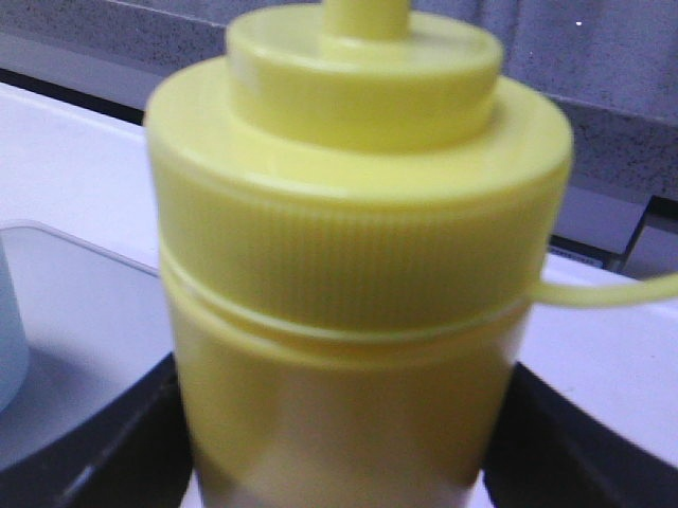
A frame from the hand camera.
**Question:** i need the depth for the bottle at (350, 243)
Options: 117mm | 56mm
**Answer:** 56mm

**Question:** Can you see whether the spot at pixel (603, 69) or the spot at pixel (89, 19) is farther from the camera?
Options: the spot at pixel (89, 19) | the spot at pixel (603, 69)
**Answer:** the spot at pixel (89, 19)

**Question:** Is the camera closer to the spot at pixel (324, 37) than to the spot at pixel (600, 79)?
Options: No | Yes
**Answer:** Yes

**Question:** Compute the depth of the spot at pixel (378, 343) in camera coordinates.
Options: 63mm | 93mm
**Answer:** 63mm

**Question:** From the camera's point of view, is the spot at pixel (367, 373) or the spot at pixel (618, 404) farther away?
Options: the spot at pixel (367, 373) | the spot at pixel (618, 404)
**Answer:** the spot at pixel (618, 404)

